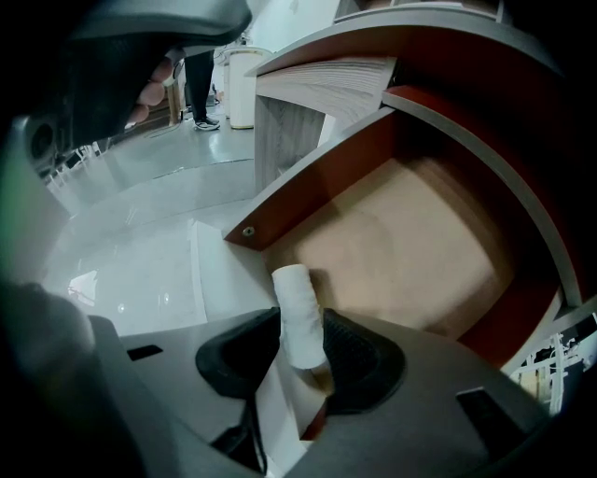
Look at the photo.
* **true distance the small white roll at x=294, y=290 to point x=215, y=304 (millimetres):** 60
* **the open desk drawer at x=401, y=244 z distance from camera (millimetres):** 104
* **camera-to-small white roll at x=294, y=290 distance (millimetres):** 103
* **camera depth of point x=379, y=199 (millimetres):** 121
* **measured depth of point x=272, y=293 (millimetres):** 139
